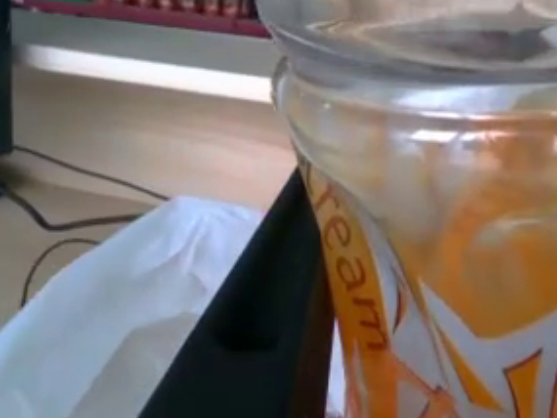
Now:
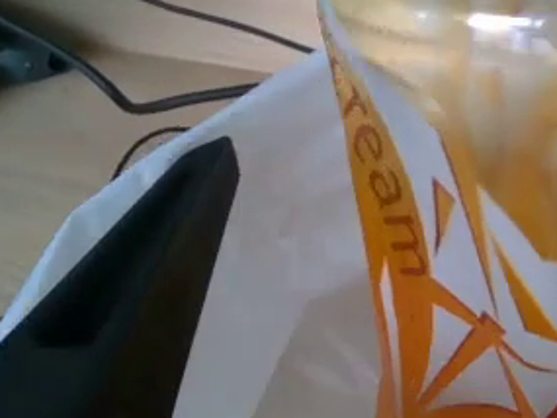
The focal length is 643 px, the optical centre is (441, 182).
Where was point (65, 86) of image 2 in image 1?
[0, 209]
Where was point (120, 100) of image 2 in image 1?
[40, 221]
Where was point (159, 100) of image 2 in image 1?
[67, 223]
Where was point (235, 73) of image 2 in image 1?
[127, 204]
